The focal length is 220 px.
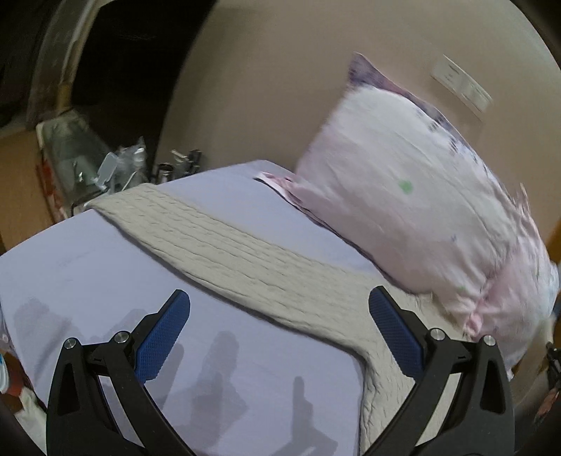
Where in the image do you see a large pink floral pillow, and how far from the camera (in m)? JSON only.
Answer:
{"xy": [421, 196], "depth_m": 0.279}

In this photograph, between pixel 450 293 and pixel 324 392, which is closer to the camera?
pixel 324 392

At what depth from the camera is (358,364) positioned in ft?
0.573

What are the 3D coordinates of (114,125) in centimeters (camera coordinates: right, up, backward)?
(-40.5, 25.3, -36.8)

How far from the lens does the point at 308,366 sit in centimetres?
15.6

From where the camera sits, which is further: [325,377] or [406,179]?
[406,179]

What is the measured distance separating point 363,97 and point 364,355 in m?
0.407

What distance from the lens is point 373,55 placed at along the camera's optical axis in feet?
1.143

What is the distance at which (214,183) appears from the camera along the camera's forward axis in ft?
0.997

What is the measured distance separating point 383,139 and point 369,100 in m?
0.097

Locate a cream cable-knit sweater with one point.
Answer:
(266,267)

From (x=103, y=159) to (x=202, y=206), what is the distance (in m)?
0.420

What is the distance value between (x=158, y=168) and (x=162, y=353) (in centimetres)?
60.0

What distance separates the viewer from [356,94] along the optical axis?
0.336 meters

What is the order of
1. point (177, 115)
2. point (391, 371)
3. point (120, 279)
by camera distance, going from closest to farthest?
point (120, 279), point (391, 371), point (177, 115)

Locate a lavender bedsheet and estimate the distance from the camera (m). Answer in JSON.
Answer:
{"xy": [105, 280], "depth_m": 0.126}

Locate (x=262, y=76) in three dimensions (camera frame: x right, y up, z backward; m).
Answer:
(-0.046, 0.394, -0.460)

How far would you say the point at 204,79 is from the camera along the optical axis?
50.1cm

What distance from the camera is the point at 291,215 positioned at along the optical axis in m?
0.333

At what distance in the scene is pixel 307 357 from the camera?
6.41 inches
